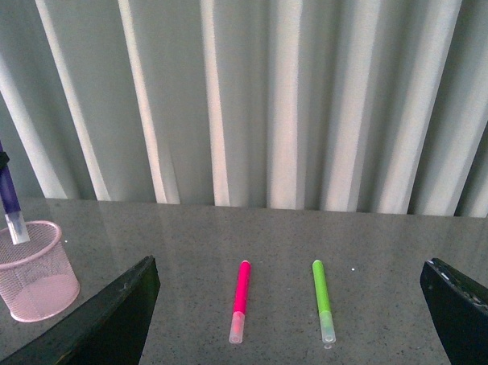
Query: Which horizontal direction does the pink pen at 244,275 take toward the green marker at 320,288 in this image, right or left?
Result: right
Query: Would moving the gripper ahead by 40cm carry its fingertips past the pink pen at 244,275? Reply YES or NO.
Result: YES
